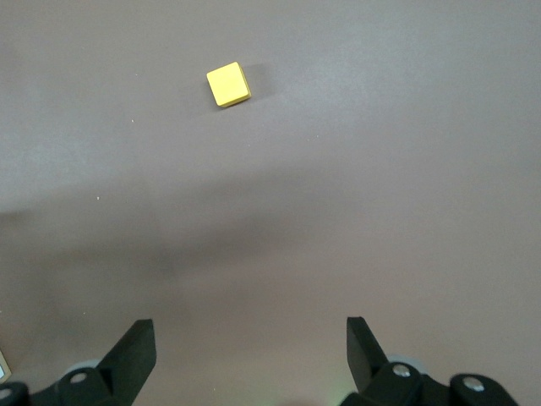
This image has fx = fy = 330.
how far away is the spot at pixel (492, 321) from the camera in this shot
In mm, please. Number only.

596

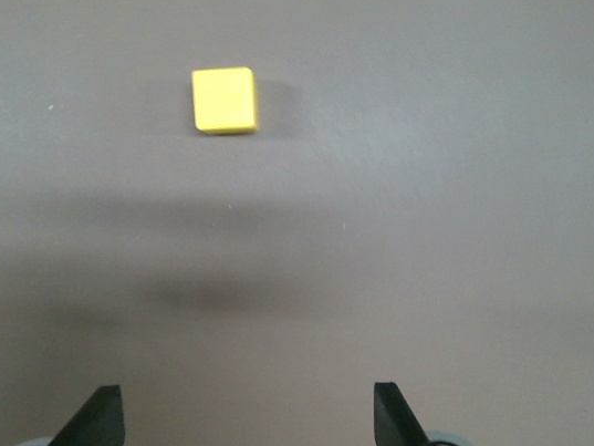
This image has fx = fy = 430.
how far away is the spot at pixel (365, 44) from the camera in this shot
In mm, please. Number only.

401

